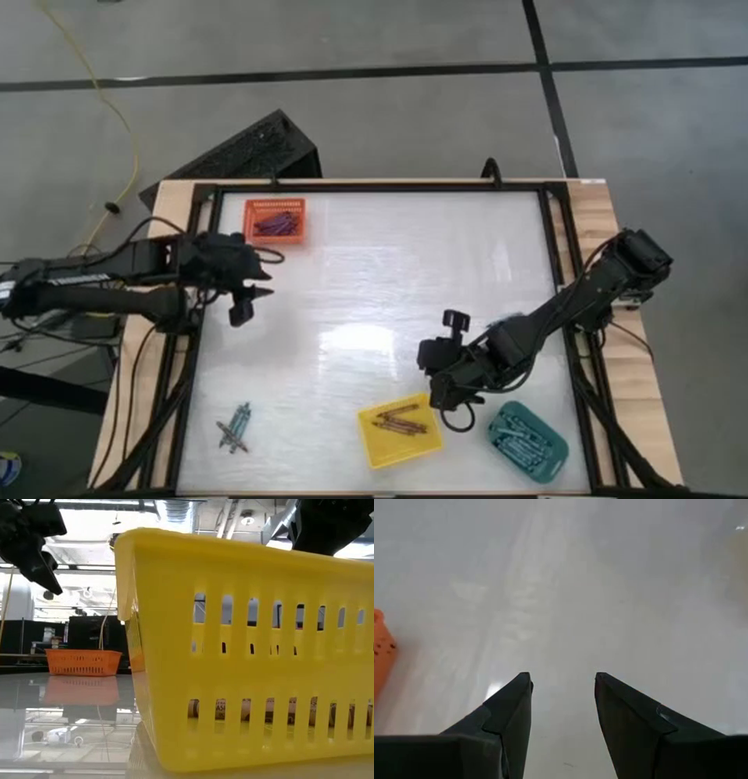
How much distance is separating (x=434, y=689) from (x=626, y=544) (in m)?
0.274

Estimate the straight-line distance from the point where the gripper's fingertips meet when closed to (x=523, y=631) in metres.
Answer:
0.150

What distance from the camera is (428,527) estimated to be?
0.290m

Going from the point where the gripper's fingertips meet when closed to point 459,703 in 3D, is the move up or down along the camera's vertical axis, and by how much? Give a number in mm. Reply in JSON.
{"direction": "down", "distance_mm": 37}

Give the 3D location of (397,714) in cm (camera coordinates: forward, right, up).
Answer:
(20.7, -14.3, -6.6)

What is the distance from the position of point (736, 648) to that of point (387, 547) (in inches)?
15.62

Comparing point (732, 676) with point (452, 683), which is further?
point (732, 676)

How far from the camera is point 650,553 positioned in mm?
320

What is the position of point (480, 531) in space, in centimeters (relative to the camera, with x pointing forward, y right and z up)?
(29.8, -9.7, 13.0)

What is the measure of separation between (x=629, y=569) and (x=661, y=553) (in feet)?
0.168

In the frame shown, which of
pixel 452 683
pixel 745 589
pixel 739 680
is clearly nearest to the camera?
pixel 452 683

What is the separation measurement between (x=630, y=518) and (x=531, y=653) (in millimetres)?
233

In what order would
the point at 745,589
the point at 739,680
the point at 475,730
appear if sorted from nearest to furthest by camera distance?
1. the point at 475,730
2. the point at 739,680
3. the point at 745,589

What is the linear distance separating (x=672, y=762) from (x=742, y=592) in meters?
0.329

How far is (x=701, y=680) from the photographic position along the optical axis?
25.8cm

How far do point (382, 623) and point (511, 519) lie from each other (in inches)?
7.71

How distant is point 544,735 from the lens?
216 mm

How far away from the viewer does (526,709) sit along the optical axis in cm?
8.7

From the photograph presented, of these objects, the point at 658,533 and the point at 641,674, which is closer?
the point at 641,674

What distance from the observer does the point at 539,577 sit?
28.2 centimetres

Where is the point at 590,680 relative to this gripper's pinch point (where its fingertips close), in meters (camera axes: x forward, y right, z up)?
(0.132, 0.027, -0.019)

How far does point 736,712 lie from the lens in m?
0.249

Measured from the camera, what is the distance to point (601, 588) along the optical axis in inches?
11.32

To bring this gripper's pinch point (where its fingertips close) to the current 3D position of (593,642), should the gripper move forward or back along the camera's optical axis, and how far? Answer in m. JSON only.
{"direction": "forward", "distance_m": 0.148}

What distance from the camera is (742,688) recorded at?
261 millimetres

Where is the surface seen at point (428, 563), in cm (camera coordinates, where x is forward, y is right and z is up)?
(26.9, -14.8, 8.4)
